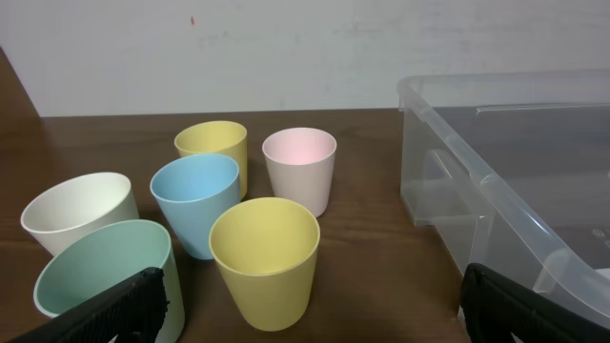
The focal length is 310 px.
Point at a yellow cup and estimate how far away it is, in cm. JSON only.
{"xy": [265, 232], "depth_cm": 25.2}
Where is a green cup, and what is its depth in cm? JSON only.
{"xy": [128, 247], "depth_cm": 23.2}
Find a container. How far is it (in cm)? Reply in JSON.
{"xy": [535, 118], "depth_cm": 35.7}
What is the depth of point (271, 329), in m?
0.237
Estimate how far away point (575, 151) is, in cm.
38.3
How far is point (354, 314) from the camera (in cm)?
25.1
